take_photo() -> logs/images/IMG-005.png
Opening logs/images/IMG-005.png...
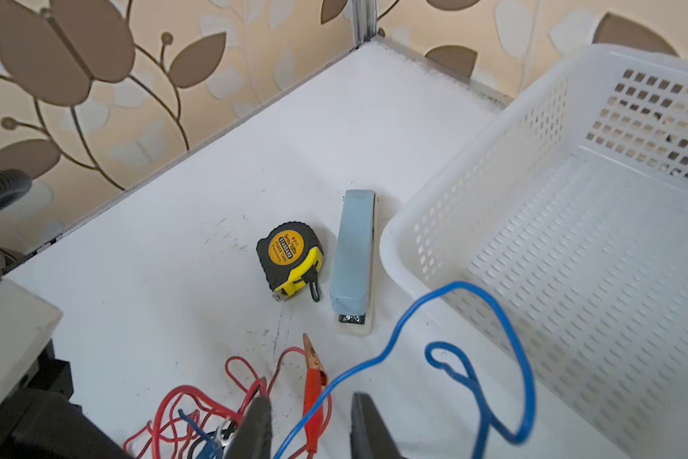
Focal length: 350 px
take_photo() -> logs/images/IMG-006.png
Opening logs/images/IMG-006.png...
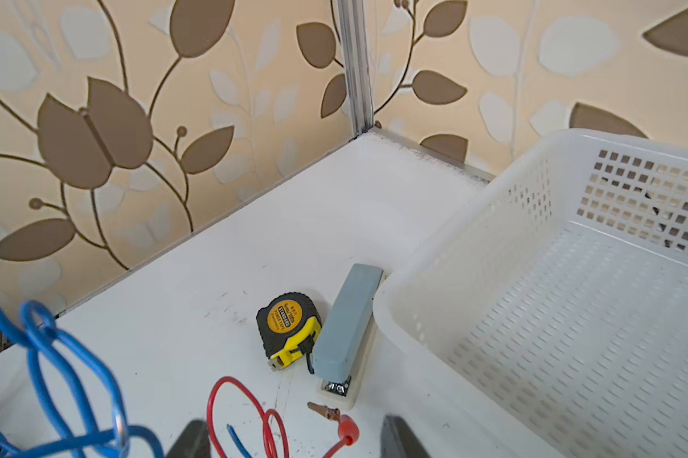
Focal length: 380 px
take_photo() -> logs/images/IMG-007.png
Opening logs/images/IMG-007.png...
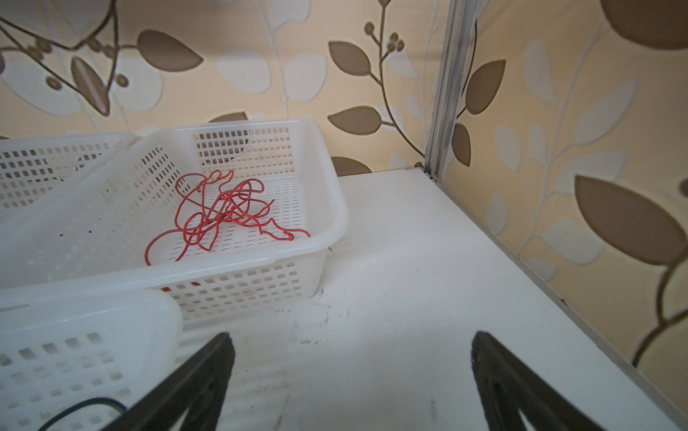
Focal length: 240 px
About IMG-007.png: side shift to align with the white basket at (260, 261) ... Left by 2.4 in
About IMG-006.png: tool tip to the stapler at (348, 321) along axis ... 9.2 in
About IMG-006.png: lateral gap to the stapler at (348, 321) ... Right by 2.2 in
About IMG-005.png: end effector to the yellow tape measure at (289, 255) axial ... 10.2 in
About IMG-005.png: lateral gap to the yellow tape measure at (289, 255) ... Left by 0.7 in
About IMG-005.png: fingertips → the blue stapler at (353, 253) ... 9.8 in
